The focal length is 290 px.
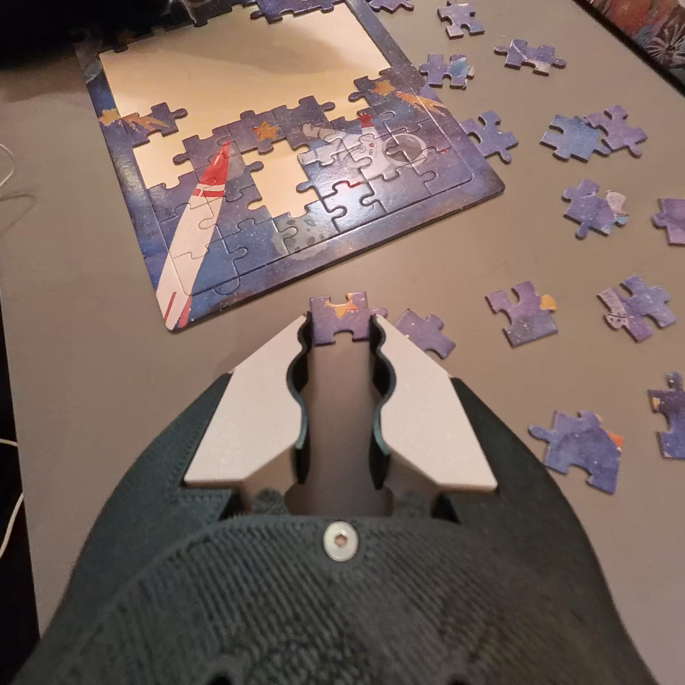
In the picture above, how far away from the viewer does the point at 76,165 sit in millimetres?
184

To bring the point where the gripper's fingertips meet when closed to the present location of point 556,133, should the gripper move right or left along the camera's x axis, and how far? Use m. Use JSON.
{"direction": "right", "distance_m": 0.142}

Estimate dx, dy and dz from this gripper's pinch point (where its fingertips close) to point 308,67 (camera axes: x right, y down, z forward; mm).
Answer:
(-25, -184, 54)

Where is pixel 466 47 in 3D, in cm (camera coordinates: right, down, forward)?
(9.1, -21.8, 21.2)

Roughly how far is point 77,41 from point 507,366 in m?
0.375

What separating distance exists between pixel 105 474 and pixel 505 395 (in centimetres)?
19.9

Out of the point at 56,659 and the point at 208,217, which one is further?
the point at 208,217

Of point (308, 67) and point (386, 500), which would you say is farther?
point (308, 67)

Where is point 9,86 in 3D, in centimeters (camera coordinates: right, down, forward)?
(-23.6, -18.2, 20.4)

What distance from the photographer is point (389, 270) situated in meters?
0.165

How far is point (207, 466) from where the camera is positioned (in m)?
0.066

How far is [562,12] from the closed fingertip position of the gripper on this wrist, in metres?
0.301

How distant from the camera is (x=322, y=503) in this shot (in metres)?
0.133

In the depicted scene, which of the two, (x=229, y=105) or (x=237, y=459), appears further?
(x=229, y=105)

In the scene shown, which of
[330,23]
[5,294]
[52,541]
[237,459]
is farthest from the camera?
[330,23]

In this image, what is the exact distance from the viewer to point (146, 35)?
0.707 feet

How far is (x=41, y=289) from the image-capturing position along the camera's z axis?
0.531ft

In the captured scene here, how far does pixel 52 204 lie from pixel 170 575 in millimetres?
234

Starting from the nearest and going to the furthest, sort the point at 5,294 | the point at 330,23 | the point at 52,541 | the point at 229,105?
1. the point at 52,541
2. the point at 5,294
3. the point at 229,105
4. the point at 330,23

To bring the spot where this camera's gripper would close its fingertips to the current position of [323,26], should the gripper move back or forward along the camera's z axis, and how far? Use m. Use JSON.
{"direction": "forward", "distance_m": 0.065}

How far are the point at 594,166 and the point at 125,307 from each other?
11.67 inches

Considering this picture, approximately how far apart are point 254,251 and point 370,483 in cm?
13.9

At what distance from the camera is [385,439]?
0.072 metres

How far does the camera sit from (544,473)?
6.5 centimetres

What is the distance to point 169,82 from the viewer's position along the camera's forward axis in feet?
0.667

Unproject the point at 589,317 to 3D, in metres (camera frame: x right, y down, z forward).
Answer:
(0.134, -0.014, 0.156)

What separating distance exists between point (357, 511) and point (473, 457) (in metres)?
0.085
